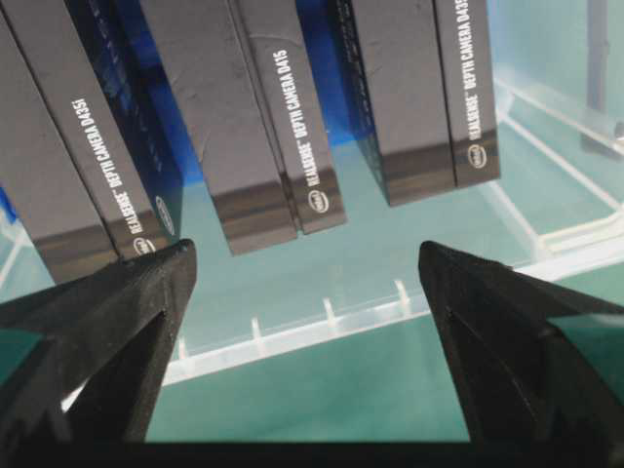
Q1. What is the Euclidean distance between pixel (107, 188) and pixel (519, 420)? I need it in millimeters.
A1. approx 191 mm

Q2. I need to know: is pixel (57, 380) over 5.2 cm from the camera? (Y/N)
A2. Y.

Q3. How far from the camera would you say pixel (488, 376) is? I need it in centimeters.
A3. Maybe 12.9 cm.

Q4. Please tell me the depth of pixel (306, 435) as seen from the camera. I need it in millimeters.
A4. 505 mm.

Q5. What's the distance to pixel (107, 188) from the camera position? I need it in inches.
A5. It's 10.1 in away.

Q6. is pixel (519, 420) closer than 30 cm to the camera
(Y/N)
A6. Y.

